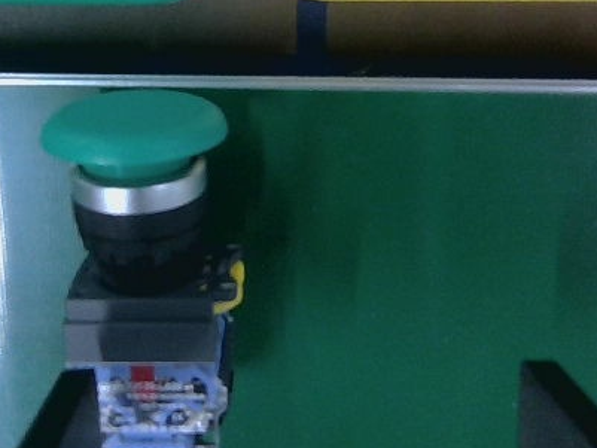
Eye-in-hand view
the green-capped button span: 0.04 meters
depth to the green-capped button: 0.14 meters
